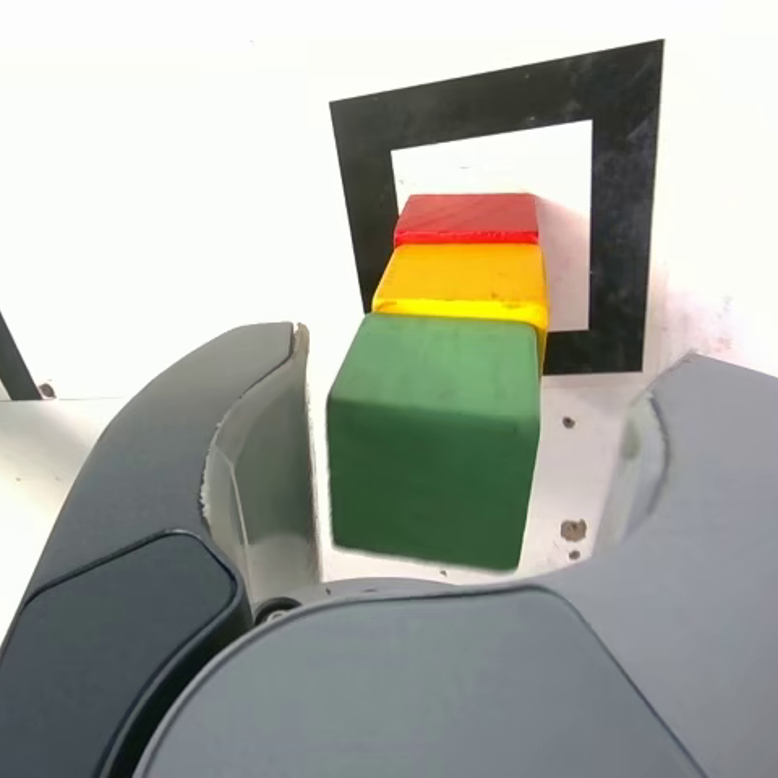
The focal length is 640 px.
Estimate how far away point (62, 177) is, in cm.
24.7
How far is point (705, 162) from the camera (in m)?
0.19
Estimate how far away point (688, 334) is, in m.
0.21
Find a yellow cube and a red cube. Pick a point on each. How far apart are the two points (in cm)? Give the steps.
Yellow cube: at (461, 284), depth ≈ 15.1 cm
Red cube: at (467, 219), depth ≈ 18.3 cm
Offset across the image ≈ 2.6 cm
Depth offset = 18.3 - 15.1 = 3.2 cm
Distance = √(offset across the image² + depth offset²) = √(2.6² + 3.2²) = 4.1 cm
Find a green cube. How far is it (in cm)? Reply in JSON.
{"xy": [438, 436], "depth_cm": 11.2}
